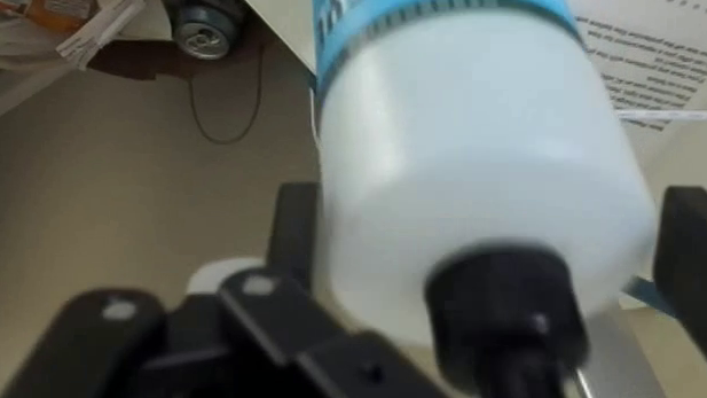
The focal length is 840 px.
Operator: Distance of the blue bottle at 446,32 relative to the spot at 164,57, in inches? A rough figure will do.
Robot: 28
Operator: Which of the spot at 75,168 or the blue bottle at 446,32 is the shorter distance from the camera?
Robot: blue bottle at 446,32
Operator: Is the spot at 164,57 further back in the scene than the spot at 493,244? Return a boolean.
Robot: True
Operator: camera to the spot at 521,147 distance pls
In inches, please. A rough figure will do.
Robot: 5
